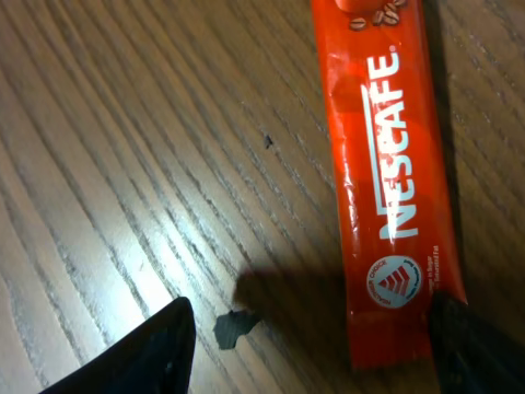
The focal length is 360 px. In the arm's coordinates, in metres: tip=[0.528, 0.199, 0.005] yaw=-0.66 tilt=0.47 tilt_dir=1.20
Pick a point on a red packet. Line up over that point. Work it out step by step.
Red packet: pixel (398, 240)
Going straight down, the gripper lands at: (309, 313)
Error right in the picture ≈ 0.024 m
Error up in the picture ≈ 0.024 m
Picture right, in the arm's axes = (cos(yaw), sin(yaw)) = (cos(-0.66), sin(-0.66)) = (0.790, -0.613)
Picture up, in the arm's axes = (-sin(yaw), cos(yaw)) = (0.613, 0.790)
Move = error right × picture right + error up × picture up = 0.024 × (0.790, -0.613) + 0.024 × (0.613, 0.790) = (0.034, 0.004) m
Goal = tip + move = (0.528, 0.199) + (0.034, 0.004) = (0.562, 0.203) m
Length of the move = √(0.034² + 0.004²) = 0.034 m
Lined up before moving (within 0.02 m)? 0.034 ≥ 0.02, so no
